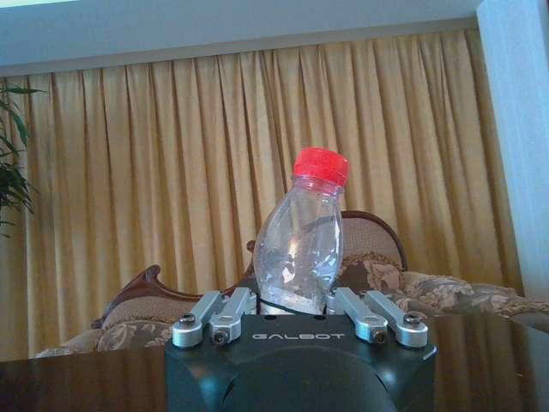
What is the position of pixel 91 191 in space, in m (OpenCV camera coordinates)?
(-1.262, -0.115, 2.348)

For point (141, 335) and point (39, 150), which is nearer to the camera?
point (141, 335)

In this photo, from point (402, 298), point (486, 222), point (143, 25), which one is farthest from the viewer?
point (486, 222)

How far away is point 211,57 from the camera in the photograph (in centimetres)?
241.4

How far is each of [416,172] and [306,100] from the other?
36.60 inches

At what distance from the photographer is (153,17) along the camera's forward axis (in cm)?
184.5

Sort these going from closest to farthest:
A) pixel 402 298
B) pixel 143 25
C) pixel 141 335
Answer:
pixel 402 298 < pixel 141 335 < pixel 143 25

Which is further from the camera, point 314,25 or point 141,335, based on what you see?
point 314,25

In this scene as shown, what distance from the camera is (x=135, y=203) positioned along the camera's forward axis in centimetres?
234.1

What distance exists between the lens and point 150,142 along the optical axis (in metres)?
2.37

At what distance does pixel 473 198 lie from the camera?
233.6cm

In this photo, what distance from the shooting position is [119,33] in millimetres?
1962

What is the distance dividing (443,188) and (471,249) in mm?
471

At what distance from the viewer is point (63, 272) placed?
2.30 meters

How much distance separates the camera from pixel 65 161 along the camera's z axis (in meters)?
2.36

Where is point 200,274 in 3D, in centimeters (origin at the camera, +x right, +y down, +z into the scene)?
(-48.1, 45.1, 229.2)

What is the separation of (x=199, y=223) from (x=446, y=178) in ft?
5.72

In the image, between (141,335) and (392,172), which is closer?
(141,335)

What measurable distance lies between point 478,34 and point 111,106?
2.70 m

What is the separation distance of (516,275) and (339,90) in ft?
5.75

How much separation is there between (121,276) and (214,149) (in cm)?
109.0

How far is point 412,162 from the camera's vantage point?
92.43 inches

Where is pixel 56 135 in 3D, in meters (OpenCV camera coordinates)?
(-1.533, -0.522, 2.378)
